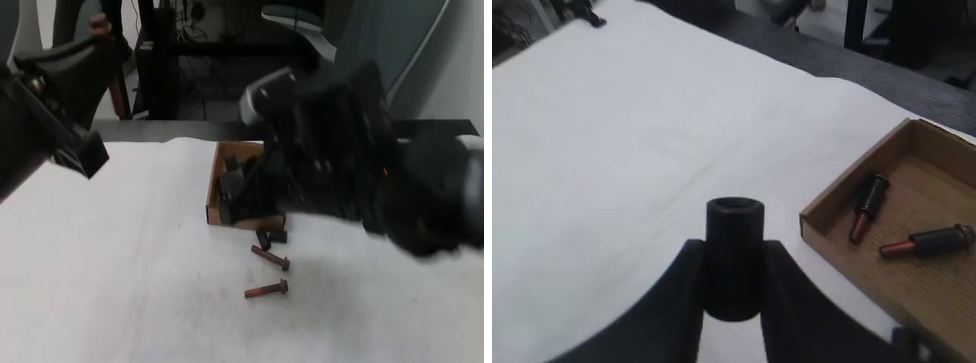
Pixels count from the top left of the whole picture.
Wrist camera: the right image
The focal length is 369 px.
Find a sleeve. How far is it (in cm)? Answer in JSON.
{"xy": [734, 228], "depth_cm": 10.5}
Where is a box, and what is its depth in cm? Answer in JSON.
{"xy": [847, 230], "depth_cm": 33.2}
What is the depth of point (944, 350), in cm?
24.9
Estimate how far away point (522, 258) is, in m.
0.358
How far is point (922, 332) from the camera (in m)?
0.259
